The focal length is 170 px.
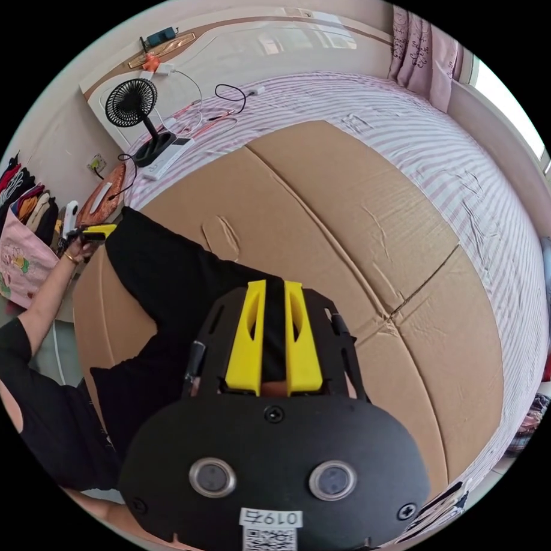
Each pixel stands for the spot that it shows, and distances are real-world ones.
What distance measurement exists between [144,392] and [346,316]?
37.6cm

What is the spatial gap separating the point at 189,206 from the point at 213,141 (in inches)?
11.33

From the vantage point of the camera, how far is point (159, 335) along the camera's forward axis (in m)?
0.235

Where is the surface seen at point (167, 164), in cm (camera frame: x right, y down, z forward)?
(-34.7, -36.5, 41.4)

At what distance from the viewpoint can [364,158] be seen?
320 millimetres

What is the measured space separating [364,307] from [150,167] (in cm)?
73.2

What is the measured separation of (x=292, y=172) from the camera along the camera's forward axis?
0.328 meters

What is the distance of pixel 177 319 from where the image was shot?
0.807 ft

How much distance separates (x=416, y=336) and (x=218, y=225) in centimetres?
40.6

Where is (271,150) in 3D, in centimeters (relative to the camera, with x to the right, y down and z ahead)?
(-1.0, -31.5, 36.3)

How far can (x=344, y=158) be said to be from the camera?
12.85 inches

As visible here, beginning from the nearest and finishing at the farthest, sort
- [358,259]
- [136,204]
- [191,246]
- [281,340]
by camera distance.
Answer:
[281,340]
[358,259]
[191,246]
[136,204]

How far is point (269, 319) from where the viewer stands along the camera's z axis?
23.1 centimetres

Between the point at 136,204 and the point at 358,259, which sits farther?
the point at 136,204

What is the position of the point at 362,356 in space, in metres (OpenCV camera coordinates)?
(0.129, 0.118, 0.212)

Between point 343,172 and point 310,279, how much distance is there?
253mm

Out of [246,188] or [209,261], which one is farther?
[246,188]

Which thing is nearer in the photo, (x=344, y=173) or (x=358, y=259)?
(x=358, y=259)

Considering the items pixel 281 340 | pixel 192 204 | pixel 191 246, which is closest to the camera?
pixel 281 340

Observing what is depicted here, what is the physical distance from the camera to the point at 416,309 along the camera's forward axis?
0.218 meters

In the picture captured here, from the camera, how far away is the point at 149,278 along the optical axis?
28.1 cm

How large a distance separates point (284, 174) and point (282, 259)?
0.653 ft

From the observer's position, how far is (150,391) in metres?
0.203
